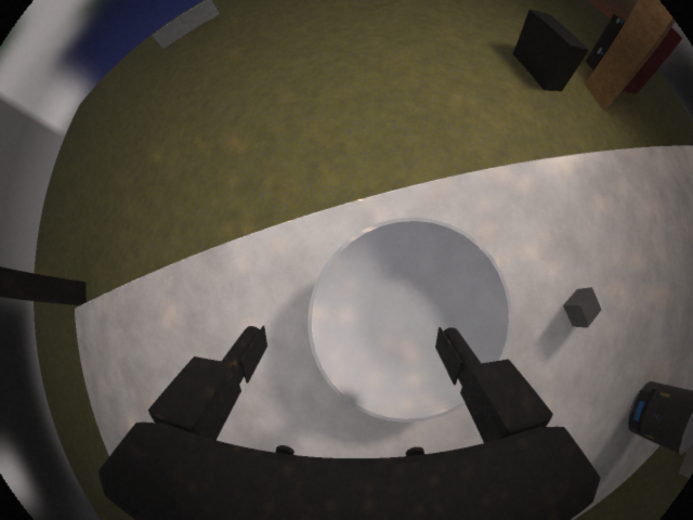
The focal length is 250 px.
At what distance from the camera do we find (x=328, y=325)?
19.4 centimetres

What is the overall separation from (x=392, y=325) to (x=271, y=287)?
0.375 feet

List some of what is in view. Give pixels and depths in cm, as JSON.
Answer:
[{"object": "block", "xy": [583, 308], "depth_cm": 15.3}, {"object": "bowl", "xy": [402, 314], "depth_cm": 20.2}]

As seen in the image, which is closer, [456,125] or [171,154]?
[456,125]

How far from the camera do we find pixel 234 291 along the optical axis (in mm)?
232

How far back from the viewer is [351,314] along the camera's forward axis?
205mm

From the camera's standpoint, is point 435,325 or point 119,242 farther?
point 119,242

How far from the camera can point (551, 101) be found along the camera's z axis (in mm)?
838

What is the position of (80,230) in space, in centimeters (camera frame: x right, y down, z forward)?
(-218.9, -24.5, 124.3)

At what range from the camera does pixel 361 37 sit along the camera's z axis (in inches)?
42.07

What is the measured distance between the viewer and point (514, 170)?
209 mm

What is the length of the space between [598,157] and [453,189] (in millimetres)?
240

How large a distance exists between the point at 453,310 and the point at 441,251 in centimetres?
5.0

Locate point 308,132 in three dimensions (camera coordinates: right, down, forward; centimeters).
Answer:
(-16.4, -54.4, 98.1)

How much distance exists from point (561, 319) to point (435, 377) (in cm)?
14.1

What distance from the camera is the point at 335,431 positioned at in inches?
7.70

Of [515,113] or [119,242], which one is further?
[119,242]

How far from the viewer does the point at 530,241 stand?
7.74 inches
